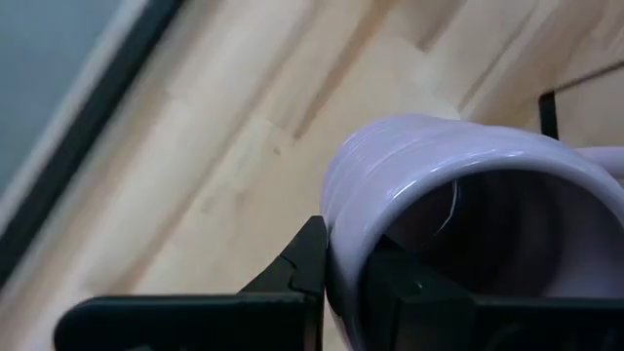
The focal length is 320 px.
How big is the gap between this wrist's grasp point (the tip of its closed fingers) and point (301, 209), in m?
0.146

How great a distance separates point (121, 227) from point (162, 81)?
0.425 ft

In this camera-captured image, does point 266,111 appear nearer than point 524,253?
No

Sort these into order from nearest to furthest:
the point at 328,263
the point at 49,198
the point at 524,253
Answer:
1. the point at 328,263
2. the point at 524,253
3. the point at 49,198

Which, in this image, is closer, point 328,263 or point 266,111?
point 328,263

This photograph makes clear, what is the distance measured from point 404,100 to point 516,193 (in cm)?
13.8

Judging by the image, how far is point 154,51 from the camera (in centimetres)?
25.6

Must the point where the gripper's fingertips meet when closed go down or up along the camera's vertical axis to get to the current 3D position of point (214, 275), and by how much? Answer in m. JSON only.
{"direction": "down", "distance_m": 0.062}

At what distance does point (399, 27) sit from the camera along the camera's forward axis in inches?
9.53

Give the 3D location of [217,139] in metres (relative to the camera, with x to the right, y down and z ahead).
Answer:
(-0.079, -0.031, 0.259)

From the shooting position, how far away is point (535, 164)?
74mm

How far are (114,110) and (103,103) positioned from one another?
0.012 meters

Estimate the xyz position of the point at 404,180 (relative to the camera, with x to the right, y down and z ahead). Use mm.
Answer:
(21, 1, 75)

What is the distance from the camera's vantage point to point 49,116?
0.267 metres

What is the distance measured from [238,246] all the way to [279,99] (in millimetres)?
124

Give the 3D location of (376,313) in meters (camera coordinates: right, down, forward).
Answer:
(0.014, 0.030, 0.069)

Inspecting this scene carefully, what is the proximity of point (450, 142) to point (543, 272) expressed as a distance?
68mm

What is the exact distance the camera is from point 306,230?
9.1cm

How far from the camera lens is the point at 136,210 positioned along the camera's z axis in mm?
268

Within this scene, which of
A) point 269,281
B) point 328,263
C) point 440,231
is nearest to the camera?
point 269,281

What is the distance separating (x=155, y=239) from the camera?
0.267 meters

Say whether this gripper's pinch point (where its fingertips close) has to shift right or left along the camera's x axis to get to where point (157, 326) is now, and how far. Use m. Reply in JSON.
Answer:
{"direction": "left", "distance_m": 0.027}

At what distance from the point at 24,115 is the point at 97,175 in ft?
0.281

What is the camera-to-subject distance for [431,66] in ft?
0.790

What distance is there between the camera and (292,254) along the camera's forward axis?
0.247ft

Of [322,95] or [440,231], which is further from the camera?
[322,95]

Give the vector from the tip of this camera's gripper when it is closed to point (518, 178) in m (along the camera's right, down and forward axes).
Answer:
(0.068, -0.019, 0.010)
